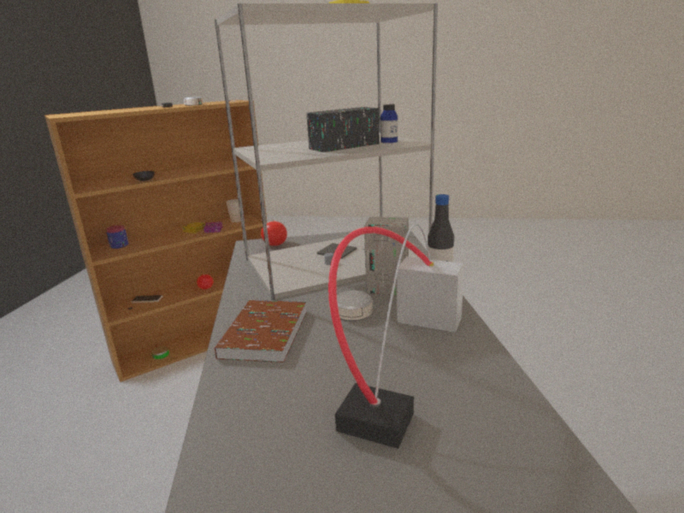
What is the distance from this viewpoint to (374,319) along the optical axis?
1014 mm

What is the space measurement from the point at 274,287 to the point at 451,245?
43.3 cm

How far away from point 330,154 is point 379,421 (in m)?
0.635

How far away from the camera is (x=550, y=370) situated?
2265mm

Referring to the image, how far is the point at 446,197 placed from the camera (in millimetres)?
1032

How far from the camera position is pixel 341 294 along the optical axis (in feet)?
3.455

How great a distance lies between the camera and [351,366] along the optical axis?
2.223ft

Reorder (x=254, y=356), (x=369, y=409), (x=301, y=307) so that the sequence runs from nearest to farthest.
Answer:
(x=369, y=409) → (x=254, y=356) → (x=301, y=307)

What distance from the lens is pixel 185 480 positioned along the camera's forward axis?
2.082 ft

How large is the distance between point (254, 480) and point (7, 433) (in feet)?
6.509

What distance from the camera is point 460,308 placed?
97.0 centimetres

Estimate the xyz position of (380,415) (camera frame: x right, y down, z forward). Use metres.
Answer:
(0.055, 0.229, 0.683)

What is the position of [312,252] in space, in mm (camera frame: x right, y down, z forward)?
(-85, -11, 1361)

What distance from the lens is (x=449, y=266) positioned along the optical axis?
93.8 centimetres

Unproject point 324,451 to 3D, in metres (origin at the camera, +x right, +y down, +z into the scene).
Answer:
(-0.025, 0.277, 0.672)

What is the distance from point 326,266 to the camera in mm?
1263

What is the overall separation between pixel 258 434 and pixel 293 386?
0.121 metres

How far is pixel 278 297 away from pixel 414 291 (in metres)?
0.348

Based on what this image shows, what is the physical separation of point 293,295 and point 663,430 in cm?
168.4

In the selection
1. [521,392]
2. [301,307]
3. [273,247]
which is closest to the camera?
[521,392]

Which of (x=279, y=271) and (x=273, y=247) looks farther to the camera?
(x=273, y=247)

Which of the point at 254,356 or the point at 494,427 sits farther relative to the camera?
the point at 254,356
